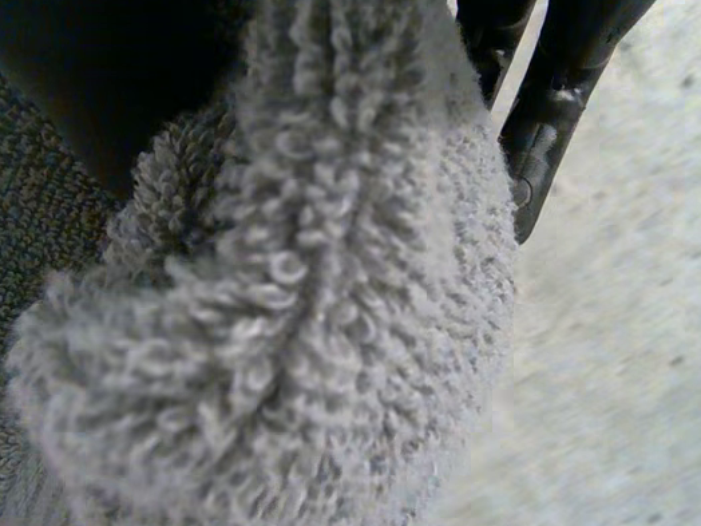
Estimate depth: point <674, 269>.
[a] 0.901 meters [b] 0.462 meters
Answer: [b]
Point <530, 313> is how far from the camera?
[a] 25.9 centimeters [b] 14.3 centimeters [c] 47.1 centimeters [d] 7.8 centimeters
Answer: [c]
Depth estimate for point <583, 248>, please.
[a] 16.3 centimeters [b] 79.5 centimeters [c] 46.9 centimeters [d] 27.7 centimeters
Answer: [c]
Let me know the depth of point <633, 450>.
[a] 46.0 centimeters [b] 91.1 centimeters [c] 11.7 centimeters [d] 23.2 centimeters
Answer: [a]
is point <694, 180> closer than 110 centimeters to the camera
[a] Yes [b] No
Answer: [a]
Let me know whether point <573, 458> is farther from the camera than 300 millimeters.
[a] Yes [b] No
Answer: [a]
